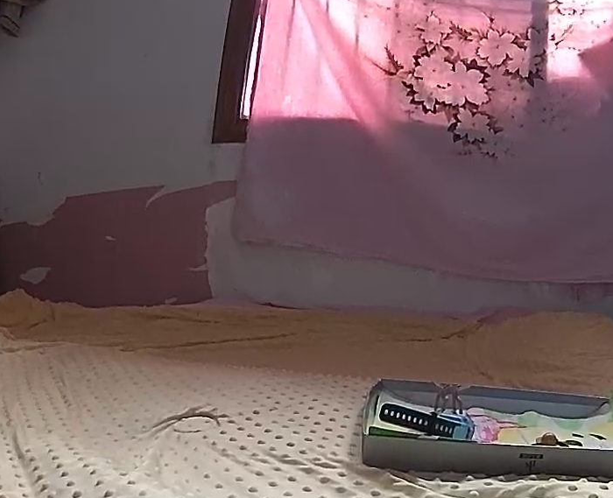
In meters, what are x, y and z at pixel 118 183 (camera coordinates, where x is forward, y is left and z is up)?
(1.631, 0.586, 0.233)

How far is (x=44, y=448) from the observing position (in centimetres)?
46.8

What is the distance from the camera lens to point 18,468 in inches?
16.99

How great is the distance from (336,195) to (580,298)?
739mm

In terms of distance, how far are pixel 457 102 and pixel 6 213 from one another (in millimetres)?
1490

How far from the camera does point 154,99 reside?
1.606m

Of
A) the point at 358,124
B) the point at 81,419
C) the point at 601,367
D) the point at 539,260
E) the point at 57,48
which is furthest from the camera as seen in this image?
the point at 57,48

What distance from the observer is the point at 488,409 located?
0.685 metres

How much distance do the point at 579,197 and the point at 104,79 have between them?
147.7 cm

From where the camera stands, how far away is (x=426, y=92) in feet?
4.844

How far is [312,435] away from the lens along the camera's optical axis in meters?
0.558

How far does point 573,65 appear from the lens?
139.7 centimetres

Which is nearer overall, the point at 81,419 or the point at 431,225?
the point at 81,419

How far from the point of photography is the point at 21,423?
0.546 m

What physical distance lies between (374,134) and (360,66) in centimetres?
22.0

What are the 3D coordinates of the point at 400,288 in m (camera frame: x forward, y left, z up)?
(1.477, -0.259, -0.107)

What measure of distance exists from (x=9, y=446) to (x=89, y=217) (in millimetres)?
1263

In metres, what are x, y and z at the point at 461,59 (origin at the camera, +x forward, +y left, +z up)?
(1.463, -0.414, 0.572)

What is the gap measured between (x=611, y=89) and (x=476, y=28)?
42.6 centimetres

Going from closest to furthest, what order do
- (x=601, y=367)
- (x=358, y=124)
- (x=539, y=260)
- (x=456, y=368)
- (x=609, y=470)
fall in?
(x=609, y=470)
(x=601, y=367)
(x=456, y=368)
(x=539, y=260)
(x=358, y=124)

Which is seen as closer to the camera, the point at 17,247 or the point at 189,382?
the point at 189,382

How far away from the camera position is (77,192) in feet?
5.430

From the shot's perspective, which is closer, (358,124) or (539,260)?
(539,260)
